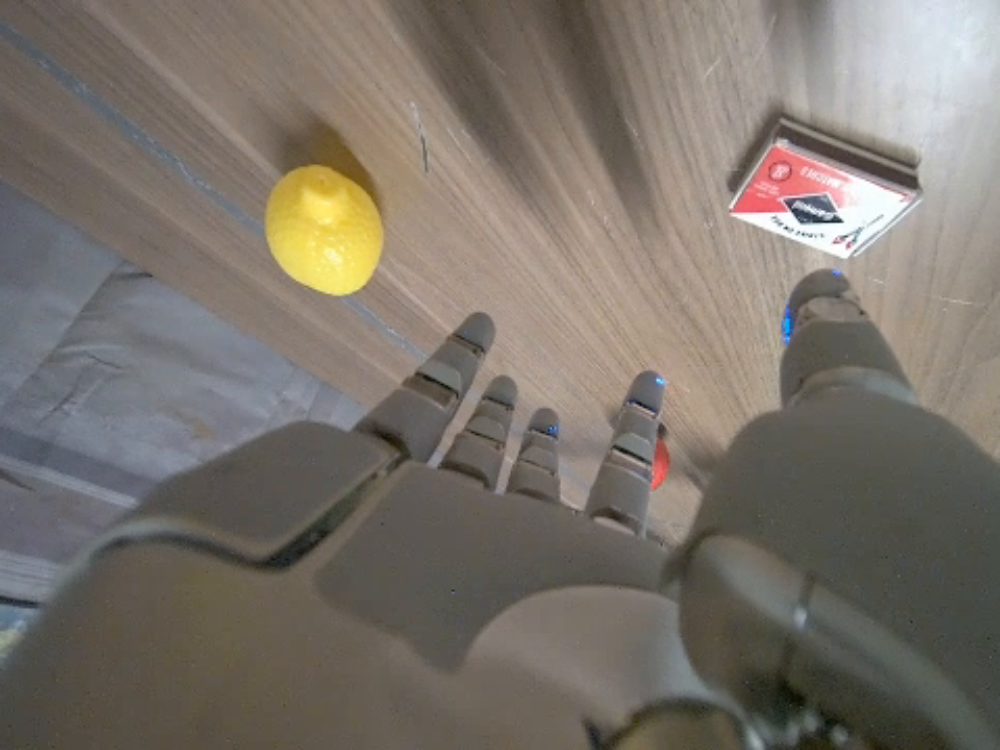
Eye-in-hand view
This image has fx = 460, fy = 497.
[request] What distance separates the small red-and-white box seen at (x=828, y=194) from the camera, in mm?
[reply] Approx. 173 mm.
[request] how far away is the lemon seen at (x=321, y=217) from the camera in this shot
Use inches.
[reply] Approx. 9 in.
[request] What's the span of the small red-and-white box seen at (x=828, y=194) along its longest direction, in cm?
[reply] Approx. 6 cm.
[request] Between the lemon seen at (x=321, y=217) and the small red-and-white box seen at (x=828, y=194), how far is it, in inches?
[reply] Approx. 9 in.
